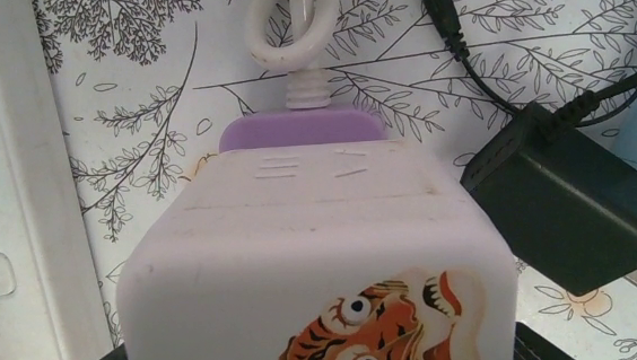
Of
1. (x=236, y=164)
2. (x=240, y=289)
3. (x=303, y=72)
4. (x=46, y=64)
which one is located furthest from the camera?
(x=46, y=64)

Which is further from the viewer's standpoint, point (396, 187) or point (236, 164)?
point (236, 164)

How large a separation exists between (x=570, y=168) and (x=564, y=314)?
0.228 ft

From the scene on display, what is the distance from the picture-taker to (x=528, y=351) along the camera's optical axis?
0.078 meters

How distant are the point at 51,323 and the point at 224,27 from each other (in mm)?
116

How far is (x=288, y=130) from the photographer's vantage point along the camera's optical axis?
5.50 inches

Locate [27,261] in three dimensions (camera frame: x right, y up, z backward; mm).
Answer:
(-95, -27, -159)

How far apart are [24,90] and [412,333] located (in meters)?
0.152

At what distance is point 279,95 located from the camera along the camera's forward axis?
16.8cm

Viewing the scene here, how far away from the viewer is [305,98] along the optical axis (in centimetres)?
15.0

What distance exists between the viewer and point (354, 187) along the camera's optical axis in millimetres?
89

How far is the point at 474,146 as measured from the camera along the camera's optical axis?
0.530 feet

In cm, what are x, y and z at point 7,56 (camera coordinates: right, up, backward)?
(-9.9, 3.9, -15.5)

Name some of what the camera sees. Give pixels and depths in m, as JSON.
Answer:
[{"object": "white tiger-sticker cube plug", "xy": [320, 280], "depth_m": 0.067}, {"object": "black adapter", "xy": [568, 212], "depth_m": 0.129}]

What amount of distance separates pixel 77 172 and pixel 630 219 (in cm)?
18.2

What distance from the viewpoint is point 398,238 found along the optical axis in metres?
0.068

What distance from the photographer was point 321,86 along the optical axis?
5.99 inches

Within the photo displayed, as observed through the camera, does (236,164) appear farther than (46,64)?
No
